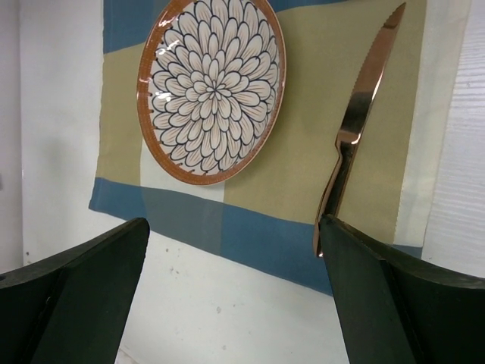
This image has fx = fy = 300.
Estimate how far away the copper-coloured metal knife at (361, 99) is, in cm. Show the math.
Actual span ≈ 19.9 cm
Opposite edges: (313, 245), (389, 16)
Span in the image = √((389 − 313)² + (245 − 16)²) = 241 px
Distance = focal length × actual span ÷ span in the image = 300 × 19.9 ÷ 241 = 24.8 cm
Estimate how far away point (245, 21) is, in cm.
29.2
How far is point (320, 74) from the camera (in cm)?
26.4
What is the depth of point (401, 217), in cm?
23.4
